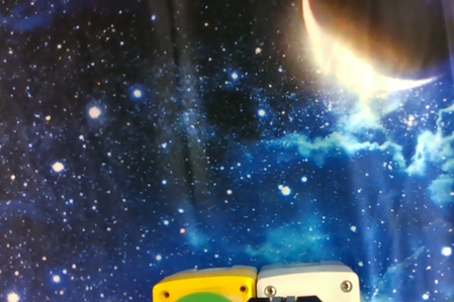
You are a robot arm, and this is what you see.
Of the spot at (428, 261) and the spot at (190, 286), the spot at (428, 261) is lower.
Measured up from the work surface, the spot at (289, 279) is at seven centimetres.
